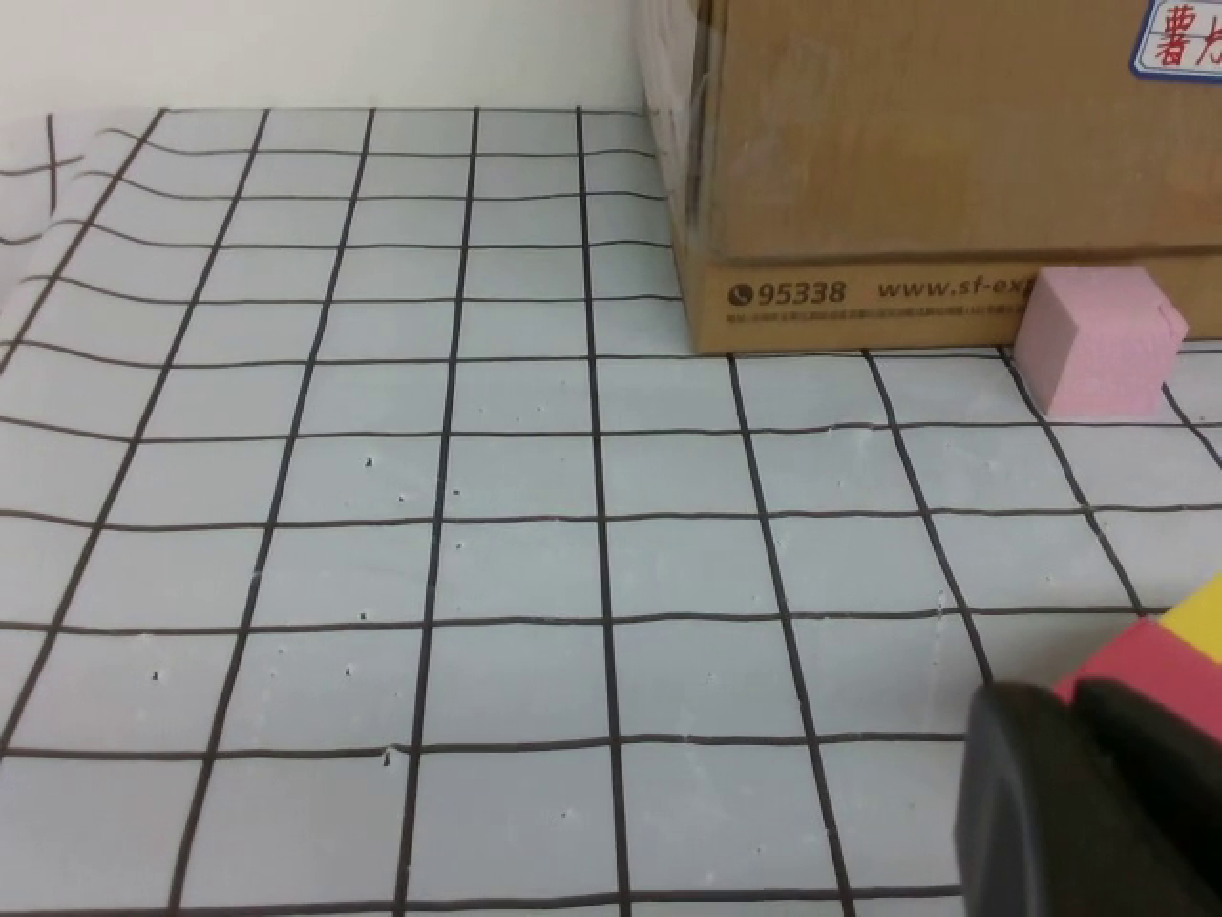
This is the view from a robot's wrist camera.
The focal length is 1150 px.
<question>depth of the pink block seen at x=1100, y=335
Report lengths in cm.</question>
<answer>37.7 cm</answer>
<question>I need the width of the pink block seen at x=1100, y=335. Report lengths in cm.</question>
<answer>5.4 cm</answer>
